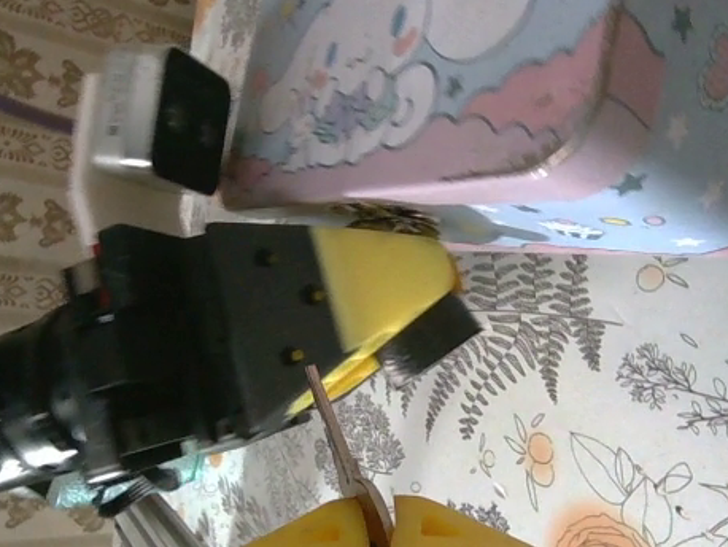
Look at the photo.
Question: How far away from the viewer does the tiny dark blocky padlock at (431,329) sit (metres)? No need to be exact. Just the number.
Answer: 0.18

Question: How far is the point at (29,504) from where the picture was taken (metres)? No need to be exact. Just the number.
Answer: 0.61

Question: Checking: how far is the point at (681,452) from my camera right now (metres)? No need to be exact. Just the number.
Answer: 0.17

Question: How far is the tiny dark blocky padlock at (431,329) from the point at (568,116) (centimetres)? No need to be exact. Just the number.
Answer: 9

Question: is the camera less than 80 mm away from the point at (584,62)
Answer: no

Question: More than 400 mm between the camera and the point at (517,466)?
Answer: no

